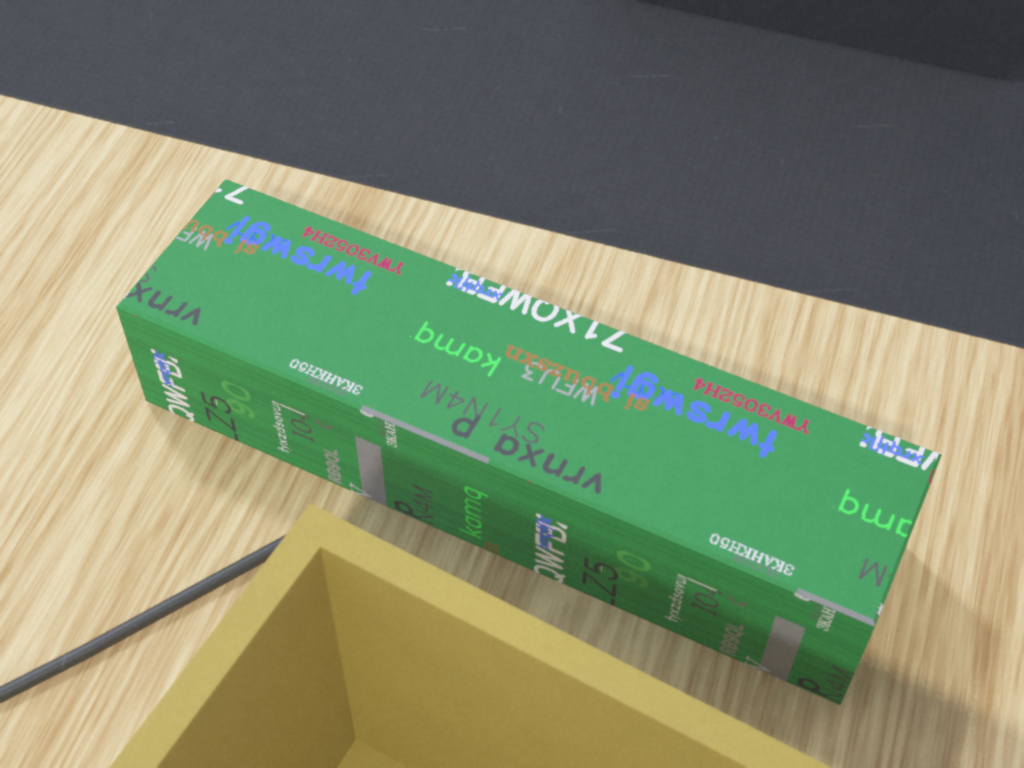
Q: Depth to the box at (533,433), please. Roughly is fine.
A: 12 inches.
Q: Distance of the box at (533,433) relative to the spot at pixel (863,417)? Roughly is fine.
A: 4 inches.
Q: depth from camera for the spot at pixel (4,541)
Roughly is fine.
A: 13 inches.
